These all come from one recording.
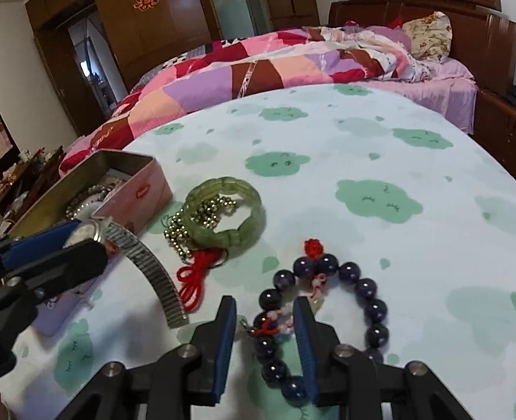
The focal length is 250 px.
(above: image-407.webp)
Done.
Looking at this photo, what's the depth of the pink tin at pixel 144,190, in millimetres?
215
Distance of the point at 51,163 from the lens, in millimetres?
1586
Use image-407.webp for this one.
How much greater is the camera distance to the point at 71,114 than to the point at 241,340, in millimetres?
2353
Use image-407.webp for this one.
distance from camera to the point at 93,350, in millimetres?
131
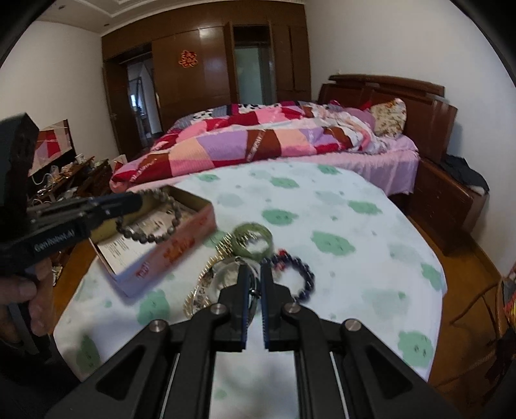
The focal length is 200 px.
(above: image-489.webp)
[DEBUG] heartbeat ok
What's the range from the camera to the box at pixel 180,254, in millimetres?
283
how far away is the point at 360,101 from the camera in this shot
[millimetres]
1551
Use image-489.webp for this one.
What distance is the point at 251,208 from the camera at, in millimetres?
370
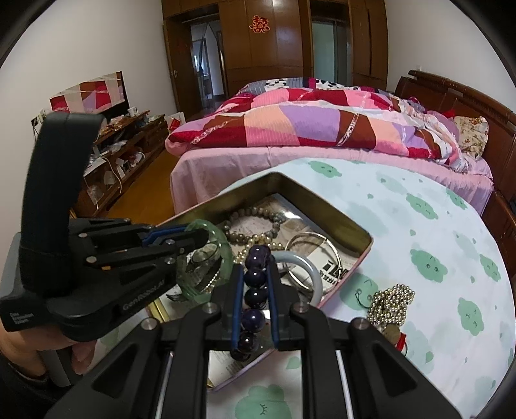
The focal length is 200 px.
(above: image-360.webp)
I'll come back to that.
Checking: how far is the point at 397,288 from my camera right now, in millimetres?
157
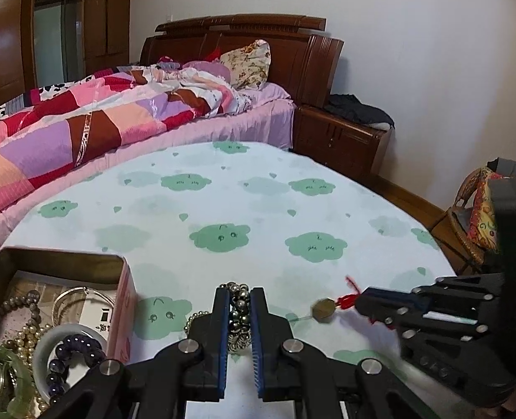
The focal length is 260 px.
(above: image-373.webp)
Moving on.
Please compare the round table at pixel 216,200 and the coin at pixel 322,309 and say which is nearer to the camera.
coin
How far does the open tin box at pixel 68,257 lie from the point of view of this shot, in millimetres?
173
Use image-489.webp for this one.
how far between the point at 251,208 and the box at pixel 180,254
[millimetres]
155
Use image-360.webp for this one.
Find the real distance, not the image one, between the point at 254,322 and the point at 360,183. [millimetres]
286
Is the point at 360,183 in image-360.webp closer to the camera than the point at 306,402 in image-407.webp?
no
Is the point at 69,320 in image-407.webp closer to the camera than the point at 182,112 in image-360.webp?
yes
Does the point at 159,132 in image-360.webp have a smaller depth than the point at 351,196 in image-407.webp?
no
